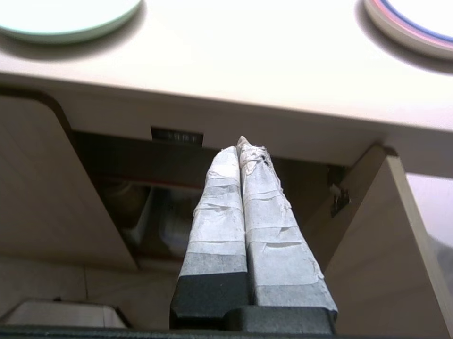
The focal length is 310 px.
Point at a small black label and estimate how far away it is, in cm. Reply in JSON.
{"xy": [169, 135], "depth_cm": 38.3}
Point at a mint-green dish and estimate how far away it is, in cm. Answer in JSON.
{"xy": [41, 21], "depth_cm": 35.1}
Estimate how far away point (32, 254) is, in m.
0.98
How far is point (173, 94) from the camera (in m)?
0.32
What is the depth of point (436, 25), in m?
0.38
